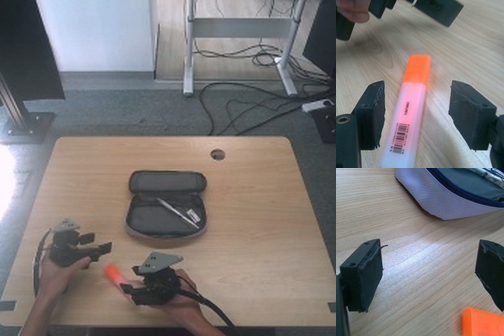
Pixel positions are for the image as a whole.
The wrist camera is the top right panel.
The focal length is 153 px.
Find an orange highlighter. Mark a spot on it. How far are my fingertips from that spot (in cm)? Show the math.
Where the fingertips would meet: pixel (417, 92), depth ≈ 11.2 cm
Orange highlighter: pixel (411, 105), depth ≈ 13.2 cm
Ahead = object depth - fingertip depth = 13.2 - 11.2 = 2.0 cm
Right of the fingertips ≈ -0.3 cm
Down from the fingertips ≈ 1.2 cm
Straight-line distance = √(ahead² + right² + down²) = √(2.0² + (-0.3)² + 1.2²) = 2.4 cm
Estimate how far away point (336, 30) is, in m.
0.19
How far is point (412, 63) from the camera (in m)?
0.16
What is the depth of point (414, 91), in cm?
14.0
